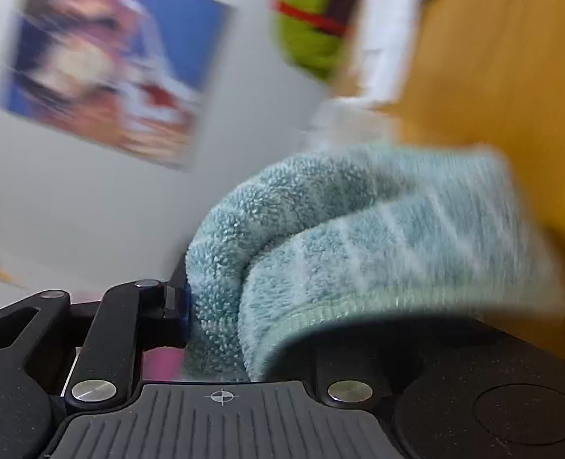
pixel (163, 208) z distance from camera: 6.6 ft
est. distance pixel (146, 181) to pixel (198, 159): 0.9 ft
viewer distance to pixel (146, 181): 6.4 ft
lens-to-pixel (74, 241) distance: 6.8 ft
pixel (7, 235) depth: 6.8 ft
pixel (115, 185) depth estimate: 6.4 ft
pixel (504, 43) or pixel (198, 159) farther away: pixel (198, 159)
